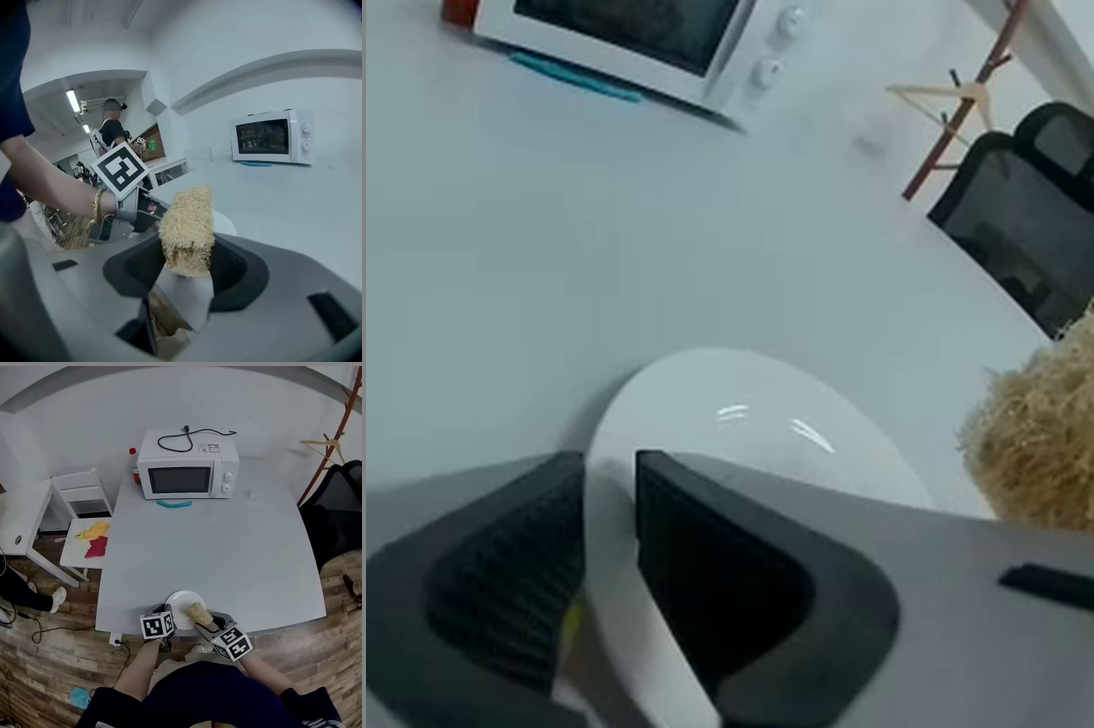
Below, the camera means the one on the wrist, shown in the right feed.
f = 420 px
Subtracting the depth of the plate near (792, 415) from that of point (530, 182) gives 3.6 cm.
Subtracting the depth of point (440, 426) from that of point (622, 62) gives 31.0 cm.
Subtracting the depth of point (519, 232) from that of point (591, 23) gives 18.7 cm.
